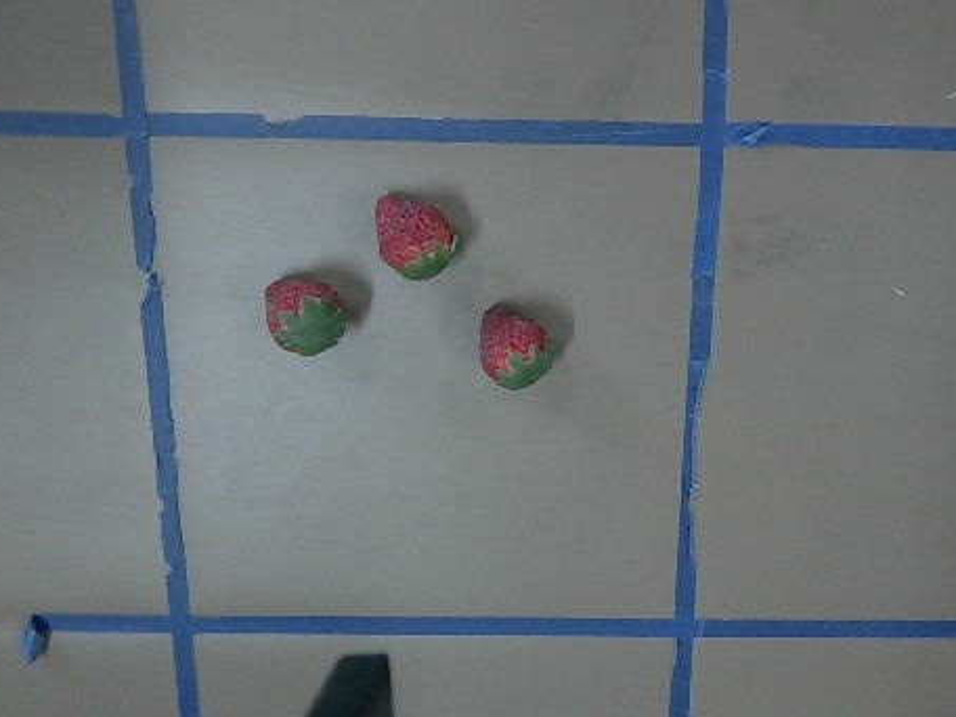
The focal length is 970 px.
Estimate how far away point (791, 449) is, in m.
0.452
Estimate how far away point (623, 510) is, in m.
0.458
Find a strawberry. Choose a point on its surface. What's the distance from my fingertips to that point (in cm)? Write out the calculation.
Where the fingertips would meet: at (683, 673), depth ≈ 16.0 cm
Strawberry: at (305, 309), depth ≈ 40.0 cm
Forward = object depth − fingertip depth = 40.0 − 16.0 = 24.0 cm
Right of the fingertips ≈ -13.7 cm
Down from the fingertips ≈ -6.3 cm
Distance = √(forward² + right² + down²) = √(24.0² + (-13.7)² + (-6.3)²) = 28.3 cm
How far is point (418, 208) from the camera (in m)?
0.402
